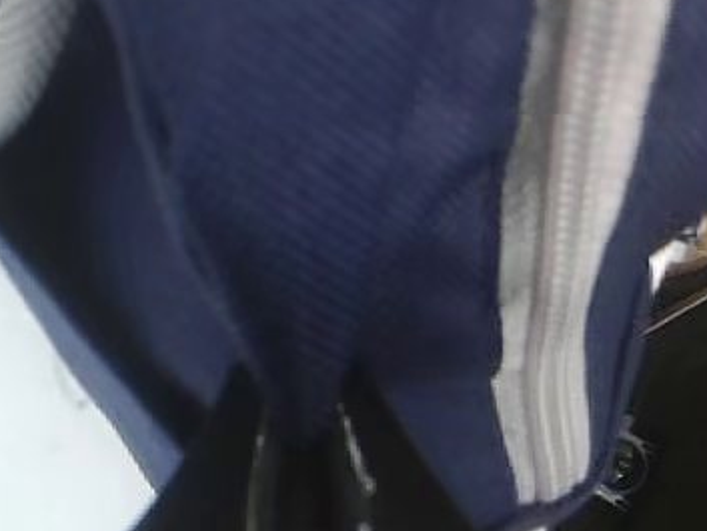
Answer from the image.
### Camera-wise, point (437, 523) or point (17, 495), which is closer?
Between point (437, 523) and point (17, 495), the lens is nearest to point (437, 523).

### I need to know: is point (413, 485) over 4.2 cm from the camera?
Yes.

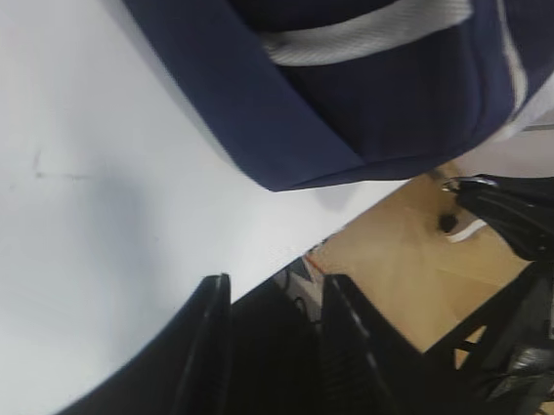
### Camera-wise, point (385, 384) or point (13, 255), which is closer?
Between point (385, 384) and point (13, 255), the lens is nearest to point (385, 384).

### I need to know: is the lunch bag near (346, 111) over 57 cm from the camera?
No.

